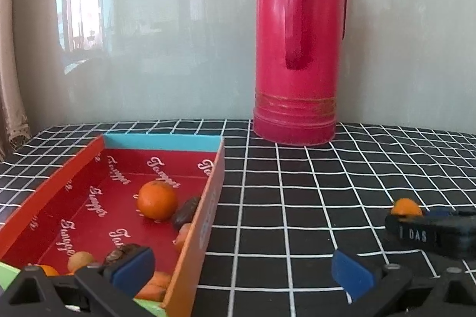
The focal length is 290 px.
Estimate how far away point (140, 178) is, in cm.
34.6
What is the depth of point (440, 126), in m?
0.552
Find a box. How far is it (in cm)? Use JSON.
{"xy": [84, 208], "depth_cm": 28.6}
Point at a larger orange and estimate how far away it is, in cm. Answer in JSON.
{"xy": [156, 201], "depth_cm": 26.0}
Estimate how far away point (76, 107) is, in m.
0.566
